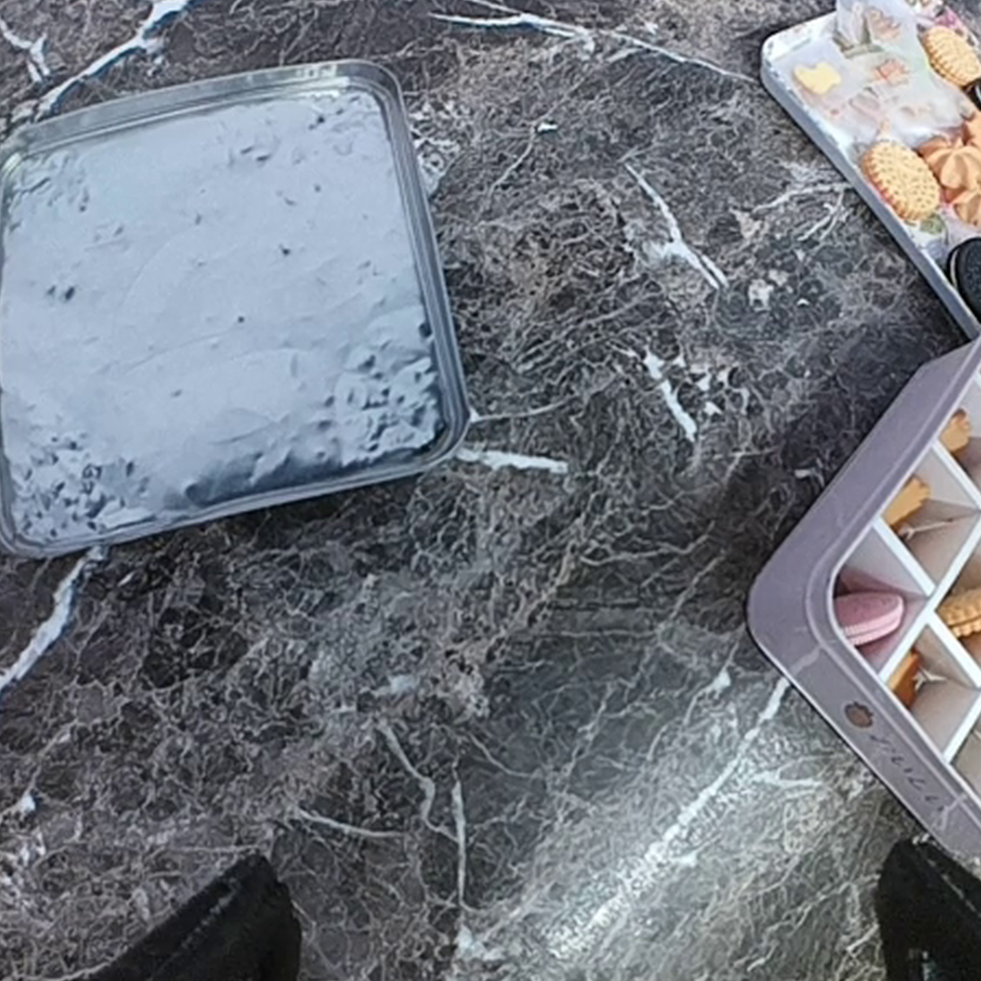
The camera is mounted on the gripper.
Question: I want to add a text label beside the orange cookie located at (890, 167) on its side away from the gripper. Should it go to the right or left of the orange cookie?
(A) left
(B) right
Answer: (B) right

Question: Where would you grab the orange cookie, its right or left side, to pull it in toward the middle of the image?
(A) left
(B) right
Answer: (A) left

